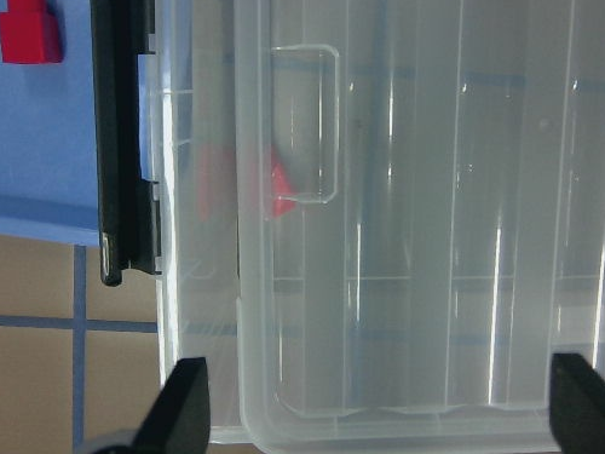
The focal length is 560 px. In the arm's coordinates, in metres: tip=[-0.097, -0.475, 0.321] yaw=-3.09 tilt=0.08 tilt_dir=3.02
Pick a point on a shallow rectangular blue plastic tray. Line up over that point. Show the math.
Shallow rectangular blue plastic tray: at (18, 124)
Spot straight below the gripper: (319, 186)
Gap right in the image ≈ -0.242 m
Gap up in the image ≈ 0.059 m
Image right, in the arm's axes = (cos(yaw), sin(yaw)) = (cos(-3.09), sin(-3.09)) = (-0.999, -0.052)
Image up, in the arm's axes = (-sin(yaw), cos(yaw)) = (0.052, -0.999)
Move = gap right × image right + gap up × image up = -0.242 × (-0.999, -0.052) + 0.059 × (0.052, -0.999) = (0.245, -0.046) m
New position = tip + move = (-0.097, -0.475) + (0.245, -0.046) = (0.148, -0.521) m
Length of the move = √(0.245² + (-0.046)²) = 0.249 m
Lined up before moving (within 0.02 m)? 0.249 ≥ 0.02, so no
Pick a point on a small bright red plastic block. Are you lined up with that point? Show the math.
Small bright red plastic block: at (29, 33)
Spot straight below the gripper: (319, 186)
Gap right in the image ≈ -0.214 m
Gap up in the image ≈ 0.126 m
Image right, in the arm's axes = (cos(yaw), sin(yaw)) = (cos(-3.09), sin(-3.09)) = (-0.999, -0.052)
Image up, in the arm's axes = (-sin(yaw), cos(yaw)) = (0.052, -0.999)
Move = gap right × image right + gap up × image up = -0.214 × (-0.999, -0.052) + 0.126 × (0.052, -0.999) = (0.220, -0.115) m
New position = tip + move = (-0.097, -0.475) + (0.220, -0.115) = (0.123, -0.590) m
Length of the move = √(0.220² + (-0.115)²) = 0.248 m
Lined up (within 0.02 m)? 0.248 ≥ 0.02, so no
